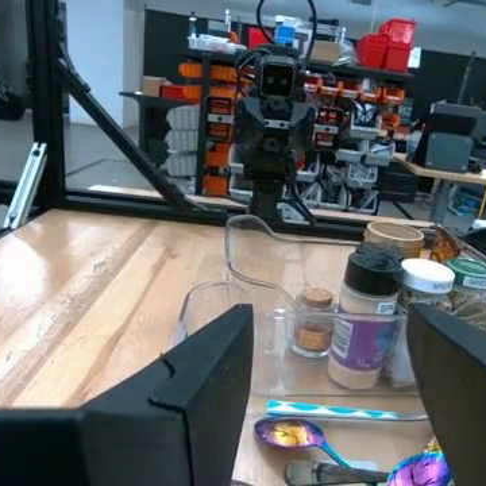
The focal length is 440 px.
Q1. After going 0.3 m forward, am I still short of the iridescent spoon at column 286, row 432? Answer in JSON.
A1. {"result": false}

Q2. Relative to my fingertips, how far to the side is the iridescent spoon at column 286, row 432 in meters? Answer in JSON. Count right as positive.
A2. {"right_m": -0.010}

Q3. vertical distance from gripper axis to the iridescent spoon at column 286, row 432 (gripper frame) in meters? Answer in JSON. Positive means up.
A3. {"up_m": -0.169}

